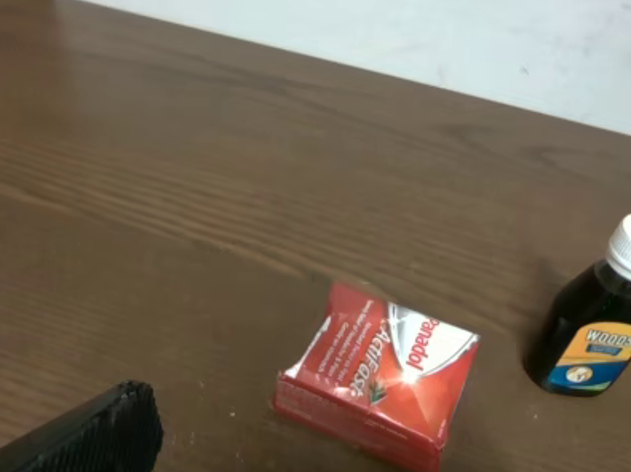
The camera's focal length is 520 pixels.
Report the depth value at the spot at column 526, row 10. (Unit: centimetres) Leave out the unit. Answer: 50.9
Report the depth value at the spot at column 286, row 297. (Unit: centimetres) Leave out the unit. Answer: 32.9
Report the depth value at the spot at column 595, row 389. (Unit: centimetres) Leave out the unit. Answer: 27.2
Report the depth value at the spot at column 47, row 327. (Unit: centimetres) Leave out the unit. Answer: 30.4
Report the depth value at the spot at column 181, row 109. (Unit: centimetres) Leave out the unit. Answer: 50.1
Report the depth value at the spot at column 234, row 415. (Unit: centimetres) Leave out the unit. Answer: 26.8
